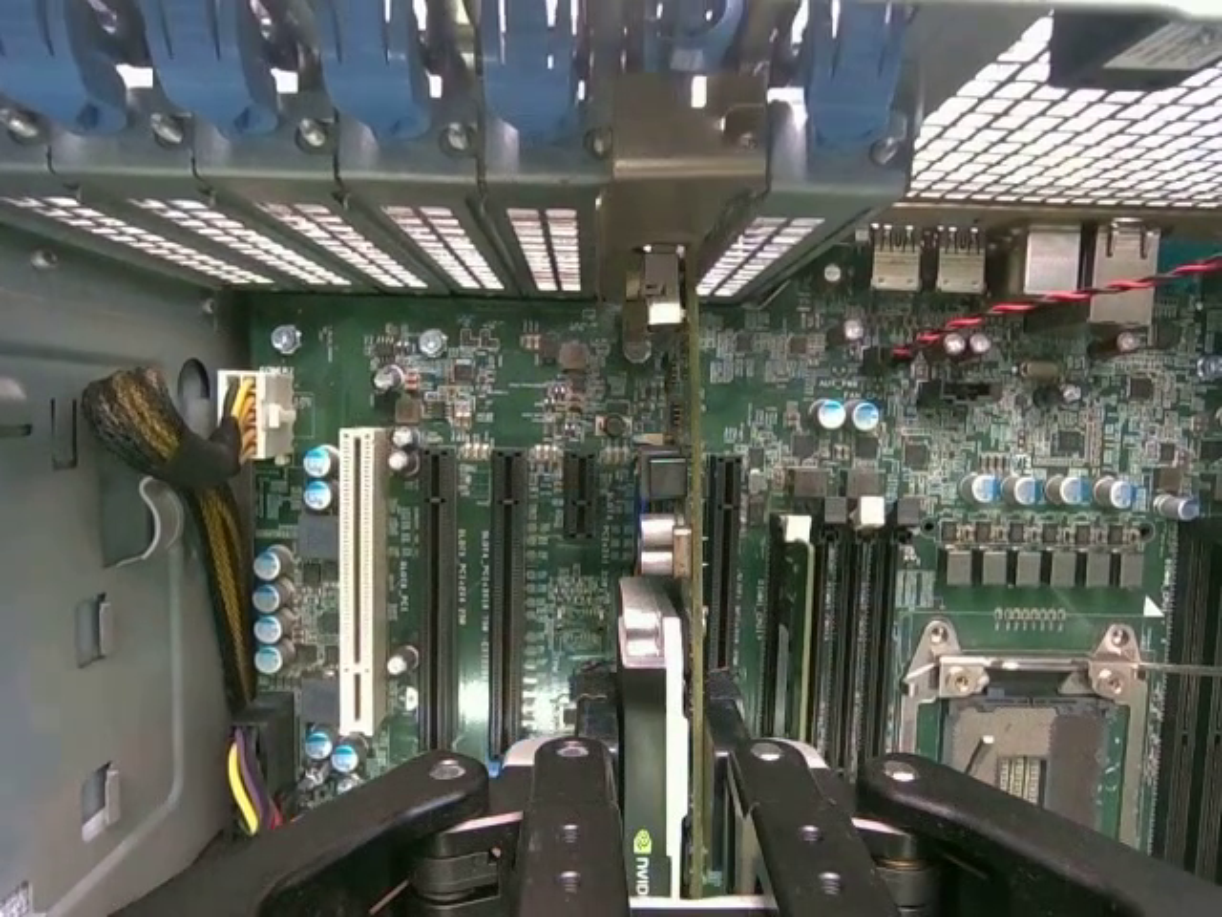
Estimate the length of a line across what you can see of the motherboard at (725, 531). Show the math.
Real size ≈ 27.4 cm
Opposite edges: (256, 509), (1175, 553)
Size in pixels = √((1175 - 256)² + (553 - 509)²) = 920 px
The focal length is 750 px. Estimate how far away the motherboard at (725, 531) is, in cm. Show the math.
Depth = focal length · real size / size in pixels = 750 · 27.4 / 920 = 22.3 cm
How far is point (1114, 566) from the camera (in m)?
0.220
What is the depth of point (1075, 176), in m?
0.161
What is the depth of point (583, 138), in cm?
10.6
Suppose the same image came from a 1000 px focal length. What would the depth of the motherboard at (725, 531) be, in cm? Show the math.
Depth = focal length · real size / size in pixels = 1000 · 27.4 / 920 = 29.8 cm
